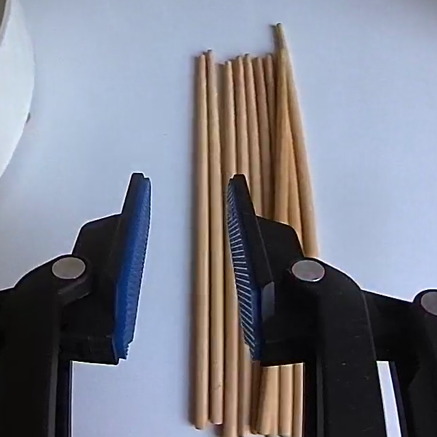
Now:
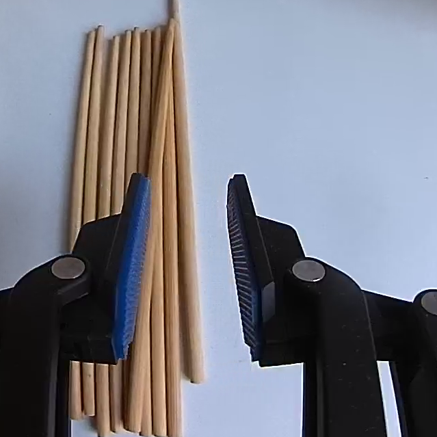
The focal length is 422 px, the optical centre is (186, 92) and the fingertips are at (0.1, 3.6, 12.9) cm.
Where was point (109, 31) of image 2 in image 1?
[220, 56]
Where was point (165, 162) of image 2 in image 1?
[290, 188]
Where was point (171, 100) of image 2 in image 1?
[290, 130]
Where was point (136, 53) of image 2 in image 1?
[250, 79]
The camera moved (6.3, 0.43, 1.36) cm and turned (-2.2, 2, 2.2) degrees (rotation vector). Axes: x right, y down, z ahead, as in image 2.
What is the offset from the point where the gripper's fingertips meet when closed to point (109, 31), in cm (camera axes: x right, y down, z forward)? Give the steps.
Same point in image 1: (220, 56)
Lens distortion: small
With the camera's turn undone = (220, 56) rotated by (2.2, -2, -2.2) degrees = (204, 39)
Parallax in x = 204 − 109 = 95 px
Pixels from centre = 204 − 186 = 18 px
Depth = (focal length × move right − pixels from centre × move ahead) ÷ parallax = (422 × 6.3 − 18 × 1.36) ÷ 95 = (2658.6 − 24.48) ÷ 95 = 2634.12 ÷ 95 = 27.7 cm
Right of the camera ≈ -5.2 cm
Down from the camera ≈ -4.1 cm
Offset = (right, down, depth) − fingertips = (-5.2, -4.1, 27.7) − (0.1, 3.6, 12.9) = (-5.3, -7.7, 14.8) cm
Would the fingertips close on that exact spot? no
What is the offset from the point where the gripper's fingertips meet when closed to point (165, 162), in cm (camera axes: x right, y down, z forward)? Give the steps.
Same point in image 1: (290, 188)
Lens distortion: small
With the camera's turn undone = (290, 188) rotated by (2.2, -2, -2.2) degrees = (277, 167)
Parallax in x = 277 − 165 = 112 px
Pixels from centre = 277 − 186 = 91 px
Depth = (focal length × move right − pixels from centre × move ahead) ÷ parallax = (422 × 6.3 − 91 × 1.36) ÷ 112 = (2658.6 − 123.76) ÷ 112 = 2534.84 ÷ 112 = 22.6 cm
Right of the camera = (x − centre x) × depth ÷ focal length = (165 − 186) × 22.6 ÷ 422 = -1.1 cm
Down from the camera = (y − centre y) × depth ÷ focal length = (162 − 92) × 22.6 ÷ 422 = 3.7 cm
Offset = (right, down, depth) − fingertips = (-1.1, 3.7, 22.6) − (0.1, 3.6, 12.9) = (-1.2, 0.1, 9.7) cm
Would the fingertips close on that exact spot? no
